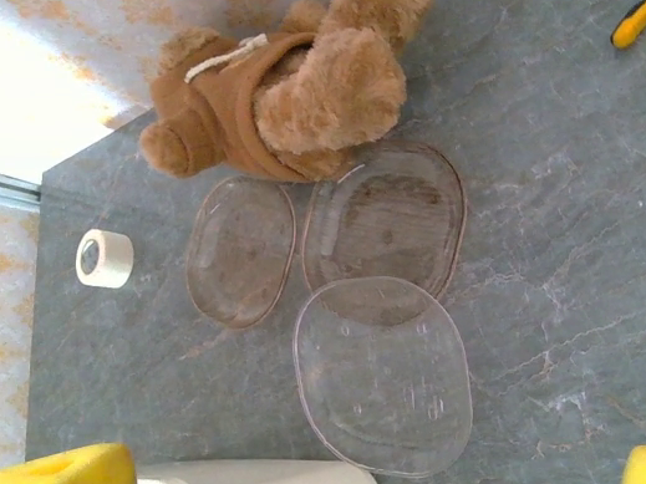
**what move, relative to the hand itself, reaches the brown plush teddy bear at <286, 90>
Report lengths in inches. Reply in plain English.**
Estimate: 2.4 inches to the left, 1.9 inches up and 11.0 inches forward.

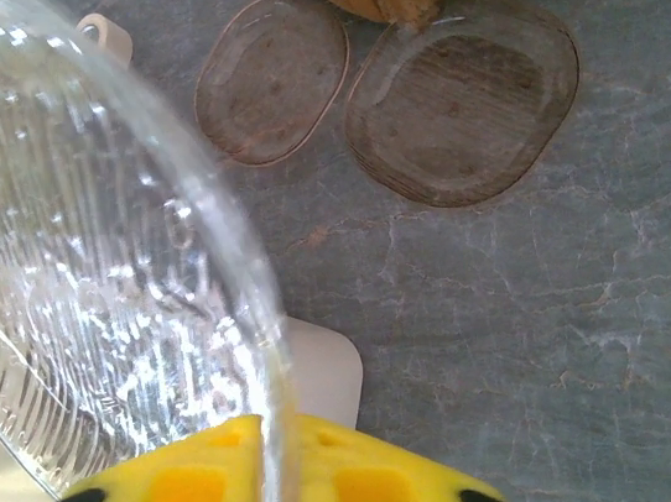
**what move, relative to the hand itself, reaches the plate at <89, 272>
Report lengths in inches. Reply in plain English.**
Estimate: 2.1 inches to the left, 0.4 inches up and 1.9 inches forward.

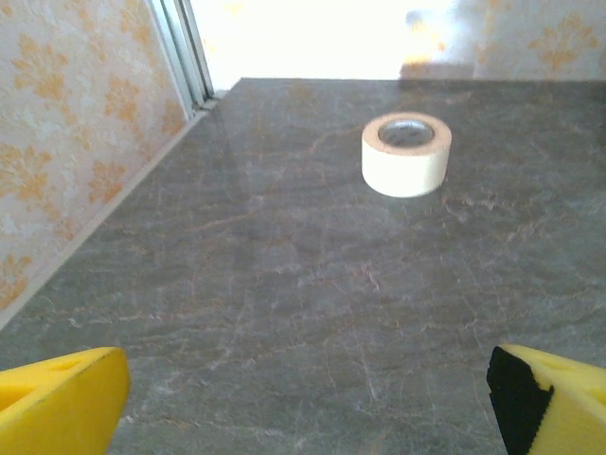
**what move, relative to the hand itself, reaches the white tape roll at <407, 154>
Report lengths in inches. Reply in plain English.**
Estimate: 2.9 inches to the right, 0.1 inches up and 7.7 inches forward.

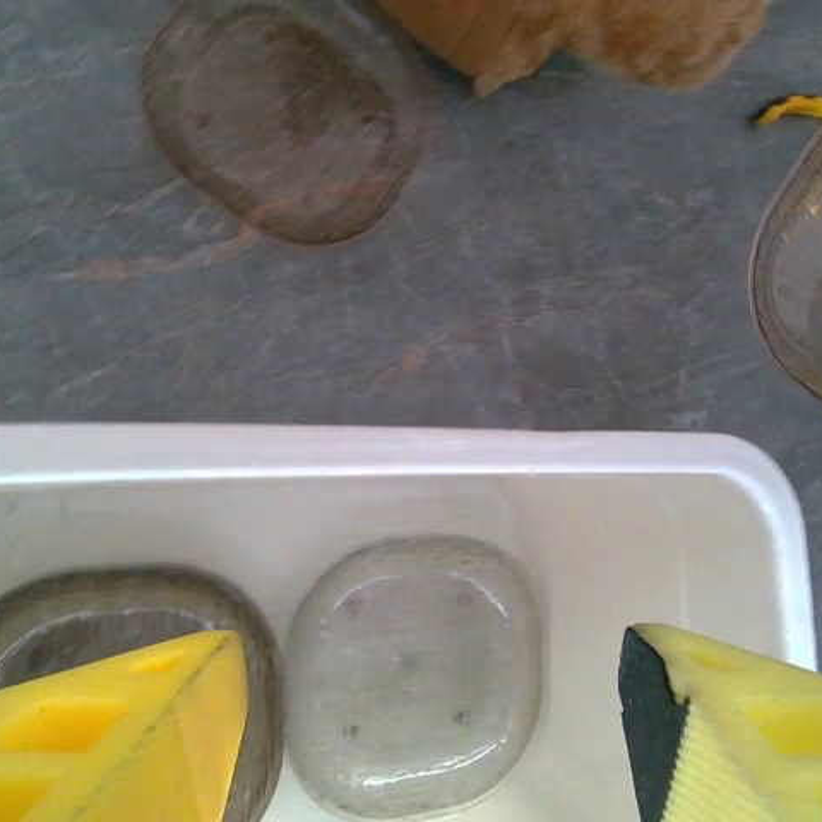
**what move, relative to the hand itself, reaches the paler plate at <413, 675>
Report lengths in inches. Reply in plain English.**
Estimate: 0.3 inches to the left, 8.6 inches down and 7.8 inches forward.

